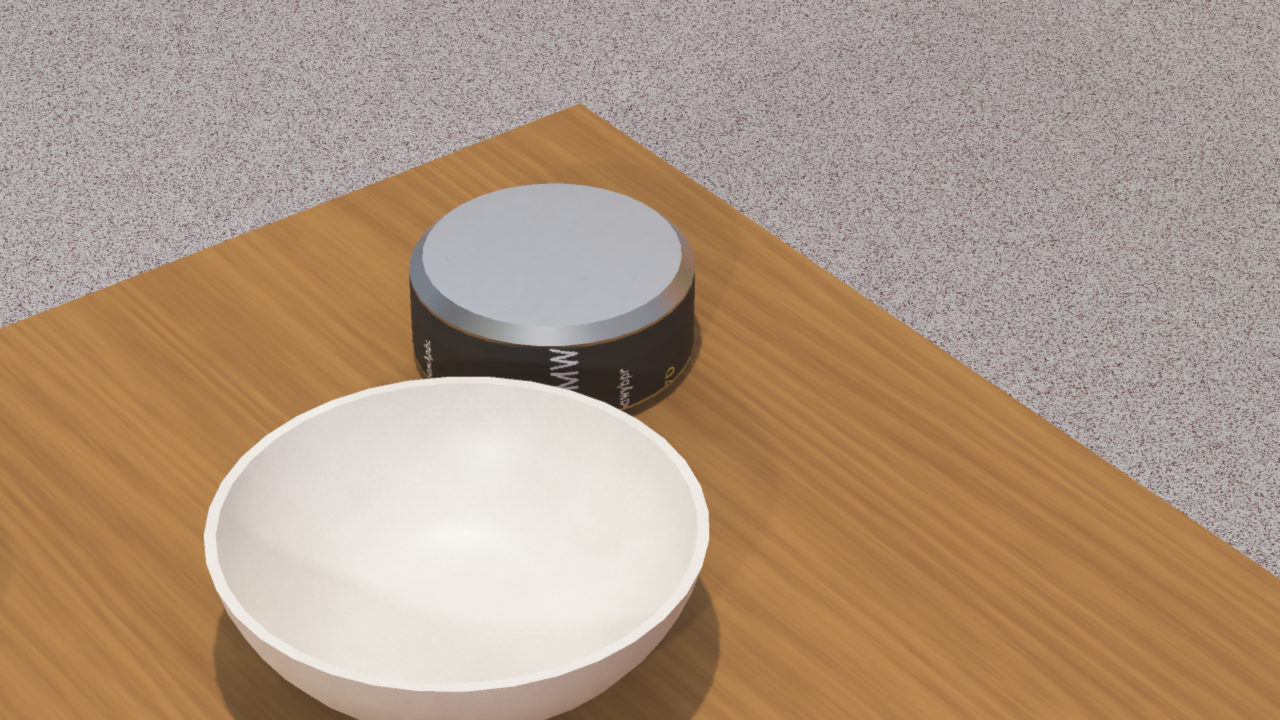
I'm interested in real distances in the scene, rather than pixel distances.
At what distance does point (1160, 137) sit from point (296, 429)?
147.4 centimetres

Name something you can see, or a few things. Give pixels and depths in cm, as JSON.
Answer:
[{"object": "can", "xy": [555, 293], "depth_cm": 90.8}]

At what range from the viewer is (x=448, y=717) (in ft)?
2.512

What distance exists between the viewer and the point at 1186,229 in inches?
83.94

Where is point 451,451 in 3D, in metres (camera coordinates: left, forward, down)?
(0.052, 0.864, 0.025)

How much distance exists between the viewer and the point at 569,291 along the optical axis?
90.8 cm

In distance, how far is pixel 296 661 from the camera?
765mm

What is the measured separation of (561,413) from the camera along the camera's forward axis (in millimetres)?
857

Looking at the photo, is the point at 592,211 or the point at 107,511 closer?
the point at 107,511

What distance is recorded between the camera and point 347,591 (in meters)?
0.843

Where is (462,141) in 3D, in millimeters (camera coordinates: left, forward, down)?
(127, 2222, -156)

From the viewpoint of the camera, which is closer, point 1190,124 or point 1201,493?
point 1201,493

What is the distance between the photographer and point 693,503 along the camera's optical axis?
81.7 cm

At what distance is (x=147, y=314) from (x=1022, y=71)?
1.429 meters

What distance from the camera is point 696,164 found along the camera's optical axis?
7.211 feet

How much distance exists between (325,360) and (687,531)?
168mm

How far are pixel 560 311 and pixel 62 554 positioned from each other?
157 mm
